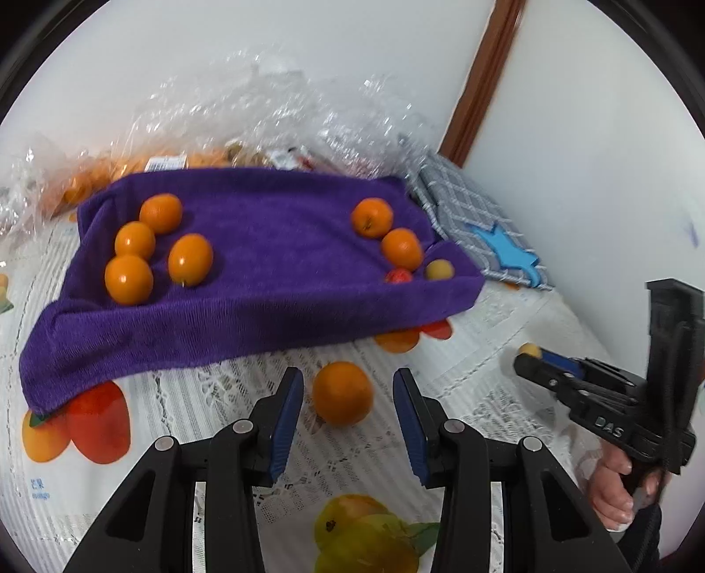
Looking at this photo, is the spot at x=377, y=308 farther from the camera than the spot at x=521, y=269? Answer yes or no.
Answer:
no
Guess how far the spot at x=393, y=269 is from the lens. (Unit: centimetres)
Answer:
21.6 centimetres.
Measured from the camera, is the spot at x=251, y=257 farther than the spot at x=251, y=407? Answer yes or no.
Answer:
yes
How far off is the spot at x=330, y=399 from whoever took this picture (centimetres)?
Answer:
Roughly 12.1 centimetres from the viewpoint.
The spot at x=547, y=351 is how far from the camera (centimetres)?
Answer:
18.5 centimetres, roughly.
